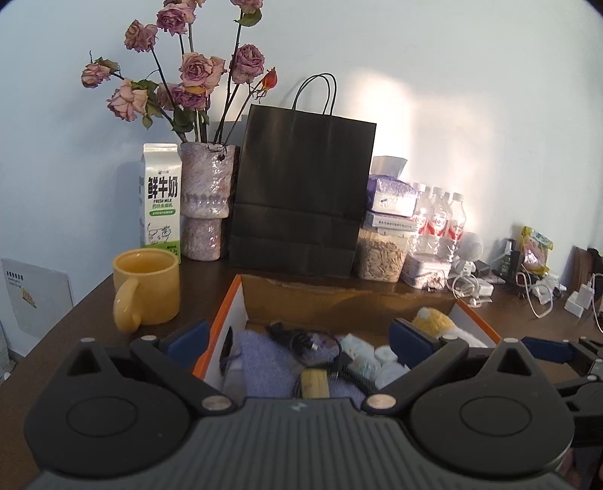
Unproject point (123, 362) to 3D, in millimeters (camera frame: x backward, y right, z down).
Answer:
(-77, -61, 38)

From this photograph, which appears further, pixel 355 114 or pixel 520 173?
pixel 520 173

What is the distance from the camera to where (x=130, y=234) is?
2.085ft

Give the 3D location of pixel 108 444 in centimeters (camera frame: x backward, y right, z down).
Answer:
(-3.7, -3.9, 3.9)

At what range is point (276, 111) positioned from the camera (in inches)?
19.48

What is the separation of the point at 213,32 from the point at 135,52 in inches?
8.40

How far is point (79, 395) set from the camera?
1.90 inches

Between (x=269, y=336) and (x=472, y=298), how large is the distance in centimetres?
51.3

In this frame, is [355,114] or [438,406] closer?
[438,406]

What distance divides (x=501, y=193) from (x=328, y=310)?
69.3 centimetres

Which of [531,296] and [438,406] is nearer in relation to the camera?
[438,406]

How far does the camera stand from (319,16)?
0.50 metres

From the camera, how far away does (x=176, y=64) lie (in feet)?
1.68

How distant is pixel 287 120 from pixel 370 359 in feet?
1.46

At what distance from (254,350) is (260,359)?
0.48 inches

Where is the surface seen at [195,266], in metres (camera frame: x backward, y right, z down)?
(-0.529, -0.204, 0.030)

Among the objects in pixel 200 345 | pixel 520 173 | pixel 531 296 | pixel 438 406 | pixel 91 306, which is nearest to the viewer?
pixel 438 406

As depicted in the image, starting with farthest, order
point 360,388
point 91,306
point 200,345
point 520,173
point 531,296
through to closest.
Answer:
point 520,173
point 531,296
point 91,306
point 360,388
point 200,345

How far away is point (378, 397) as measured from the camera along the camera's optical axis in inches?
2.38

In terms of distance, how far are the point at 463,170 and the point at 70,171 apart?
1.08 m

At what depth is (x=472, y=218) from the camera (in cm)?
69.2

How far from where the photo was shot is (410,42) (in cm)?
53.1

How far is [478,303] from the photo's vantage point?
1.768 feet
